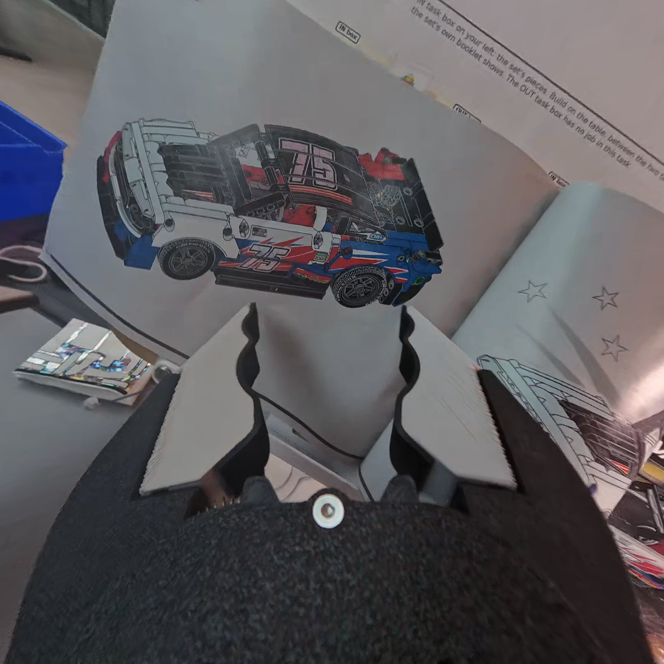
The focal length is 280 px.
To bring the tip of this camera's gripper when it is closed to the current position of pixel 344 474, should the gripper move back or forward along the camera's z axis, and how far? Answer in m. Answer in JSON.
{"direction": "forward", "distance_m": 0.020}

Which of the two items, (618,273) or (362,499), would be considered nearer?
(618,273)

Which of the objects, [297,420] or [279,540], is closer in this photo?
[279,540]

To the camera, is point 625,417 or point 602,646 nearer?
point 602,646

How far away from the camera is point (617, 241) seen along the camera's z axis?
0.124 m

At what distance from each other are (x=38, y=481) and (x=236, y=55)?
33.8cm

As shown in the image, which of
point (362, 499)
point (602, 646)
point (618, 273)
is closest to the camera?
point (602, 646)

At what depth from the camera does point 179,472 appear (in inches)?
2.43

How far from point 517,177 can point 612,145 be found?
2.16 inches

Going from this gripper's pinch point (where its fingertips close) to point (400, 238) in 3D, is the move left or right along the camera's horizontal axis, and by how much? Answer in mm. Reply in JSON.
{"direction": "right", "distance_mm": 35}

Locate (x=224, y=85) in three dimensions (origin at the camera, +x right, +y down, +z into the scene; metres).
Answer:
(-0.056, -0.128, 0.145)

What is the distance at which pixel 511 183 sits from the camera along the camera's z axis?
5.21 inches

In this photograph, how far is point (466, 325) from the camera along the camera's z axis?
0.148m

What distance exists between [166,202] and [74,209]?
2.51 inches

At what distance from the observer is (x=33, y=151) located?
348 mm

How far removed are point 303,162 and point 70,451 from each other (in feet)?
1.029

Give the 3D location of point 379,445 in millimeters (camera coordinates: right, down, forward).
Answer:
(28, 67, 166)

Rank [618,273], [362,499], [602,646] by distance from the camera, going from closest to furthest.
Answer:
[602,646] < [618,273] < [362,499]

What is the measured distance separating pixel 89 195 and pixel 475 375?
0.222 meters

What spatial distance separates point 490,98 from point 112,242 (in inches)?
8.59

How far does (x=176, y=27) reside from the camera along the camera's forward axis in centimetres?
14.5

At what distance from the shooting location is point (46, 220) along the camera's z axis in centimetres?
40.1

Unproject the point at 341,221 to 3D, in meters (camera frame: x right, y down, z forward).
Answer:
(0.005, -0.058, 0.147)

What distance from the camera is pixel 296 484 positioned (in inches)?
12.44

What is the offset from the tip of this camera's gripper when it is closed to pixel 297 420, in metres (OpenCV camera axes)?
(-0.021, 0.068, 0.016)

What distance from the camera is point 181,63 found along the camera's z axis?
147 millimetres

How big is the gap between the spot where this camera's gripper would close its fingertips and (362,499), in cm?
11.9
